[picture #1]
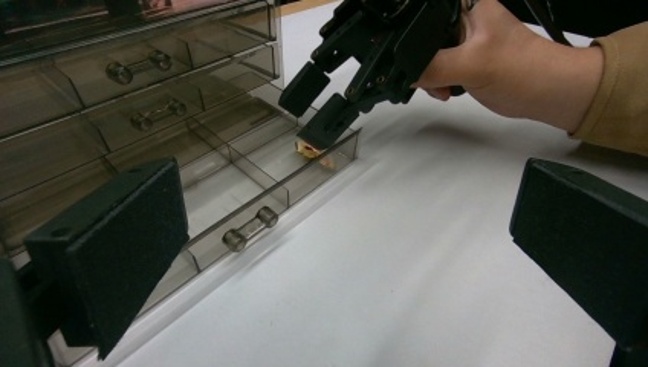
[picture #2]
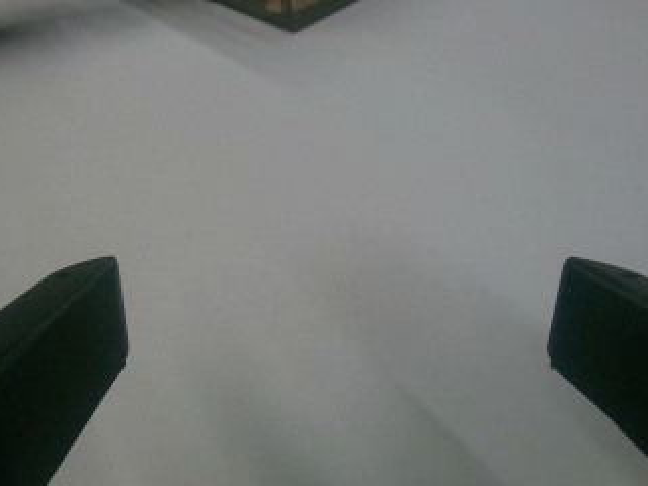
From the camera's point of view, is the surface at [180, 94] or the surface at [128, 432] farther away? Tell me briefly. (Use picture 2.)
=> Farther: the surface at [180, 94]
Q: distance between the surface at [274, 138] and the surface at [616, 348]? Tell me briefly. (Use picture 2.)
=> About 174 mm.
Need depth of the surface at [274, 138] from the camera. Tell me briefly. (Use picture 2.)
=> Roughly 219 mm.
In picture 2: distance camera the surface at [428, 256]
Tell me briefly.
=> 165 mm.
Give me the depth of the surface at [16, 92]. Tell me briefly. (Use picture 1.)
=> 164 mm or so.
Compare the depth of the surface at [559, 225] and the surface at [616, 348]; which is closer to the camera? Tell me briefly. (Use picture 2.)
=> The surface at [616, 348] is in front.
